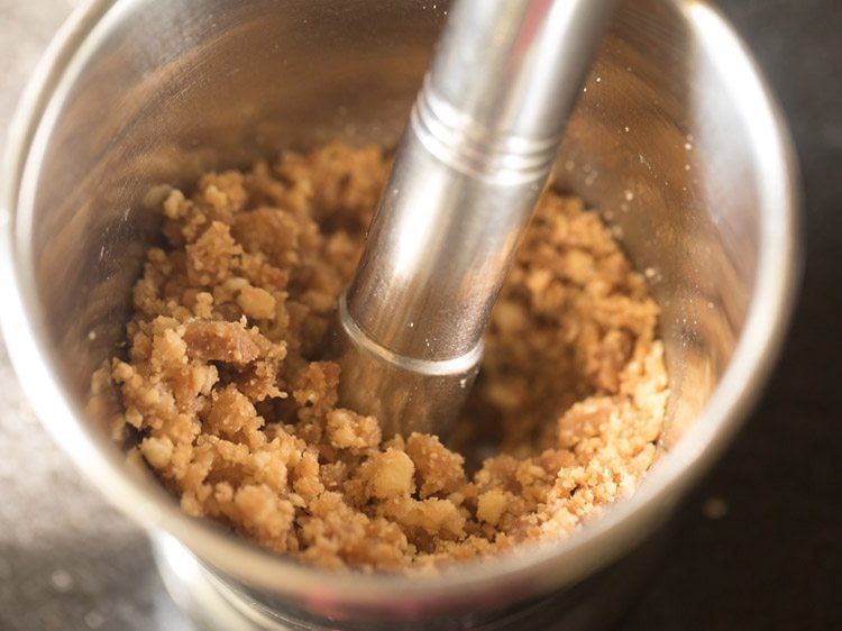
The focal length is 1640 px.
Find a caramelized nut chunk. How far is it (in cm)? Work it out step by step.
Position in the image: (220, 343)
Endpoints: (184, 336), (259, 349)
Size in pixels = √((259 - 184)² + (349 - 336)²) = 76 px
Physical size ≈ 1.0 cm
Depth = focal length × physical size / size in pixels = 1640 × 1.0 / 76 = 21.6 cm
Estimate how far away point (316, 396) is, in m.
0.227
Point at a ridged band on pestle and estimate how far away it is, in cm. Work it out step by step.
Position in the image: (478, 144)
Endpoints: (411, 115), (546, 173)
Size in pixels = √((546 - 411)² + (173 - 115)²) = 147 px
Physical size ≈ 1.8 cm
Depth = focal length × physical size / size in pixels = 1640 × 1.8 / 147 = 20.1 cm
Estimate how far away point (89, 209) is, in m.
0.205
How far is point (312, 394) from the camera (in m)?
0.227
